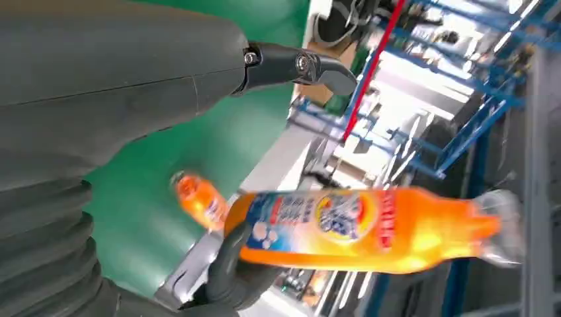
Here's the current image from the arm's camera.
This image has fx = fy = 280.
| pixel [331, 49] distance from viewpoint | 0.927 metres |
